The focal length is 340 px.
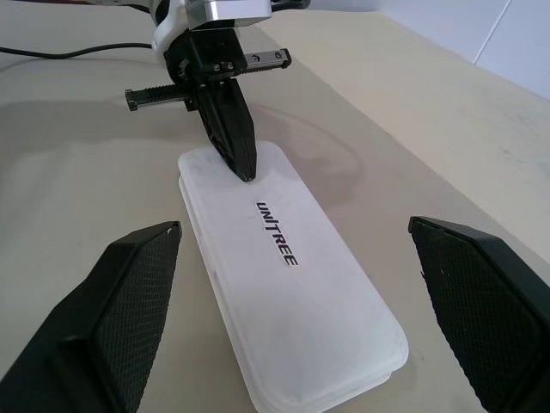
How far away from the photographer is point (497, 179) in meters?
0.357

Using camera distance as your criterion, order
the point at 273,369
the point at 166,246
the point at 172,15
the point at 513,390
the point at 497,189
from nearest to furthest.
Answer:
the point at 513,390
the point at 166,246
the point at 273,369
the point at 172,15
the point at 497,189

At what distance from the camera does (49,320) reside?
59 mm

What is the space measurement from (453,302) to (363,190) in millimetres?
228

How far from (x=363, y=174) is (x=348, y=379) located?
202mm

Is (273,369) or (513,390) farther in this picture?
(273,369)

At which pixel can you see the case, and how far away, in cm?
(292,280), 19.9 cm

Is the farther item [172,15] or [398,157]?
[398,157]

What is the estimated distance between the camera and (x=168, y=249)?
0.307ft

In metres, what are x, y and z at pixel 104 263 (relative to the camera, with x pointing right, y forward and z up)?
(-0.035, 0.070, -0.012)

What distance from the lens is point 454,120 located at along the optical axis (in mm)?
446

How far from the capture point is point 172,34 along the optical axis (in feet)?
0.740

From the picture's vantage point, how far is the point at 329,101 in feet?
1.368

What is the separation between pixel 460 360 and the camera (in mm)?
77

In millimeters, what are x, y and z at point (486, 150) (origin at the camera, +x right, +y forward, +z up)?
(261, 401, 68)

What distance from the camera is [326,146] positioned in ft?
1.127

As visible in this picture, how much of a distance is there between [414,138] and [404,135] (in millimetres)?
12

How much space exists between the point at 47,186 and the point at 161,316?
0.226 m
